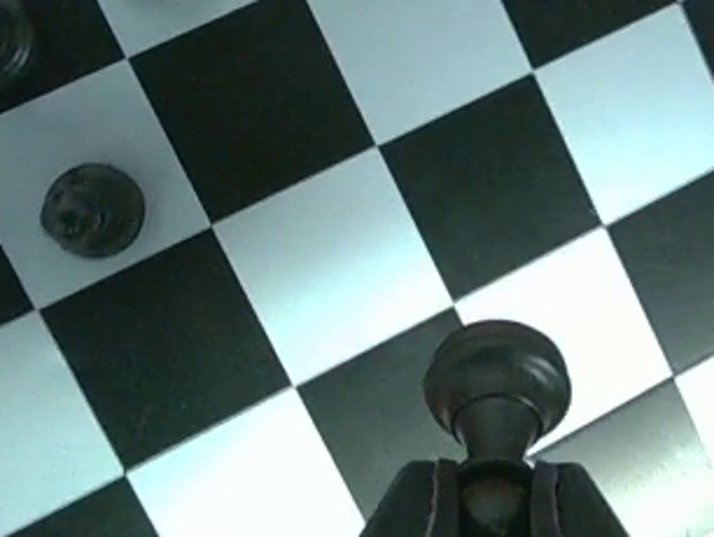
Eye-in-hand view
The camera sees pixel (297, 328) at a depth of 16.5 centimeters.
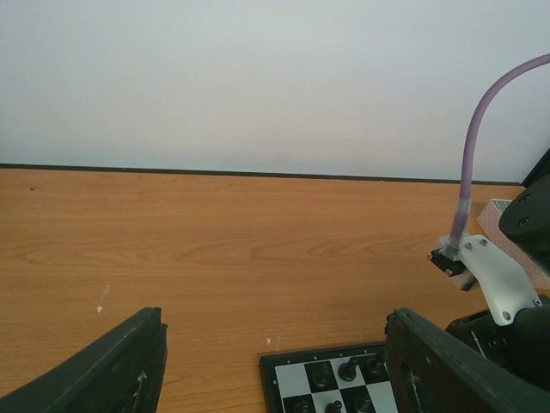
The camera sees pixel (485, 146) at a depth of 76.4 centimeters.
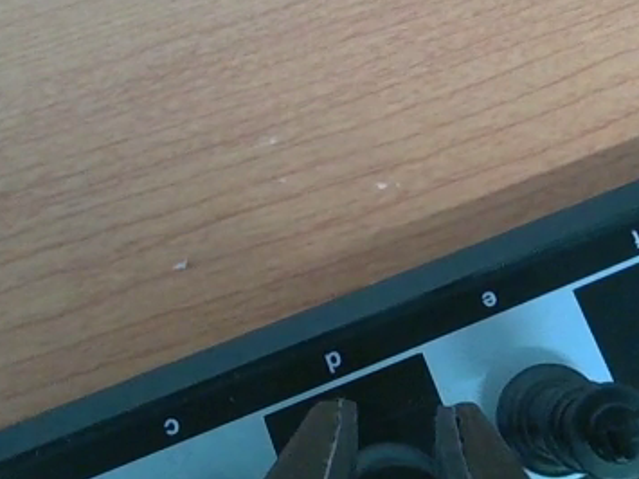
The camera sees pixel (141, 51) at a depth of 16.6 centimeters.
